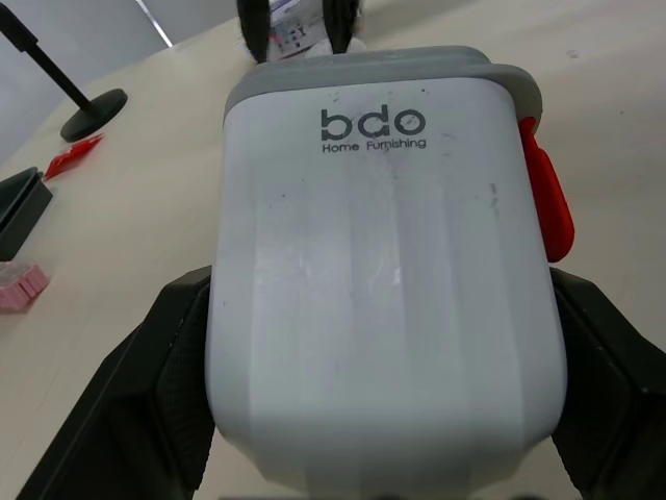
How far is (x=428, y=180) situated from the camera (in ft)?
0.234

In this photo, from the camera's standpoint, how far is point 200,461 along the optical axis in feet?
0.235

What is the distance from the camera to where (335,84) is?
8.2cm

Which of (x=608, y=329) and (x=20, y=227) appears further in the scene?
(x=20, y=227)

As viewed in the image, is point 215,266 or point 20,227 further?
point 20,227

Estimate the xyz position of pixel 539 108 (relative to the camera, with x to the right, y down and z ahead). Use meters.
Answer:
(0.045, -0.031, 0.090)

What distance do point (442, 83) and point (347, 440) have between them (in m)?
0.067

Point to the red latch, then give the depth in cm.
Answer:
(546,202), 8.8 cm

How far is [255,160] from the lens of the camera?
0.079 meters

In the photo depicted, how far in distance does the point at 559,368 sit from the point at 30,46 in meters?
0.615

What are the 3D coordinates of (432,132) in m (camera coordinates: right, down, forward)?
(0.018, -0.021, 0.076)

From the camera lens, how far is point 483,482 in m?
0.066

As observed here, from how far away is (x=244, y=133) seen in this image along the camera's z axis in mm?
83

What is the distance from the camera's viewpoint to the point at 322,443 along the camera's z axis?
0.199 ft

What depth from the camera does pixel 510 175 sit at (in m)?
0.074

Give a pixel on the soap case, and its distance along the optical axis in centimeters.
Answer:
(380, 259), 6.6 centimeters

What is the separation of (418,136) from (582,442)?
0.194 ft

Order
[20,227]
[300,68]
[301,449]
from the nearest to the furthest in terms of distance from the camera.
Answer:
[301,449] → [300,68] → [20,227]
